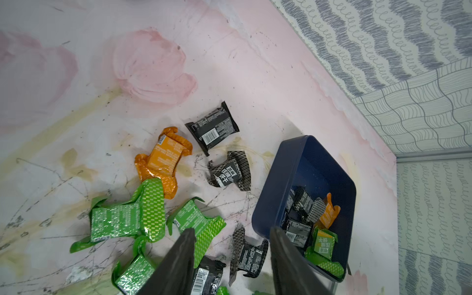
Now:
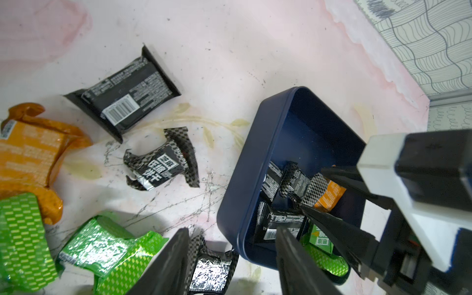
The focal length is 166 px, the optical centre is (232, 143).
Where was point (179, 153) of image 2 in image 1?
[237, 167]
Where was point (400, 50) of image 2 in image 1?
[370, 118]
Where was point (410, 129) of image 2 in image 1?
[383, 177]
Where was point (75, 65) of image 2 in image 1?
[187, 108]
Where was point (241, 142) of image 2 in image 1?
[268, 167]
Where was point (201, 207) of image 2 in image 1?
[243, 209]
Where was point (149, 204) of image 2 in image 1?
[214, 200]
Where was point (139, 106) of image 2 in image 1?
[218, 135]
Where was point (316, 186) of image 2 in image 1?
[318, 207]
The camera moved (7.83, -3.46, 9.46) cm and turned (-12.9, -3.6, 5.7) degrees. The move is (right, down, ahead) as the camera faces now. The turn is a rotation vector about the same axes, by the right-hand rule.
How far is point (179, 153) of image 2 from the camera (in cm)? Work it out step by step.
Match in image 1: (237, 167)
Lens distortion: small
Without the rotation = (237, 167) rotated by (12.9, 3.6, -5.7) degrees = (248, 128)
Parallax in x = 248 − 179 = 69 px
Pixels from centre = 248 − 232 = 16 px
Depth = (focal length × move right − pixels from centre × move ahead) / parallax = (166 × 7.83 − 16 × 9.46) / 69 = (1299.78 − 151.36) / 69 = 1148.42 / 69 = 16.6 cm
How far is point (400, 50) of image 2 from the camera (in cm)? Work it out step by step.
Match in image 1: (370, 118)
Lens distortion: small, but non-square pixels can throw off triangulation
Estimated depth ≈ 45.5 cm
